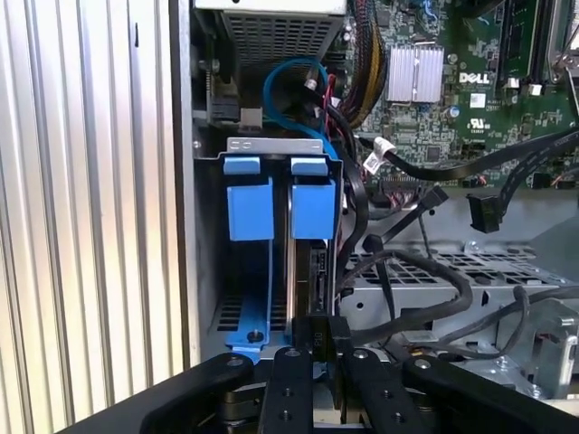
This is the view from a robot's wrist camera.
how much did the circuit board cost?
can't tell that from the photo.
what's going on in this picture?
a black gripper is reaching into an open computer case with blue plastic parts, loose black cables and a green circuit board, next to a ridged metallic surface.
Which is farther from the spot the photo was taken from, the point located at (313, 210) or point (252, 316)?
point (252, 316)
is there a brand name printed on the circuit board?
yes, it says dell.
Depth comparison between the black plug located at (321, 328) and point (27, 283): which is farther?
point (27, 283)
How far does the camera sit from point (403, 190)?
0.307 m
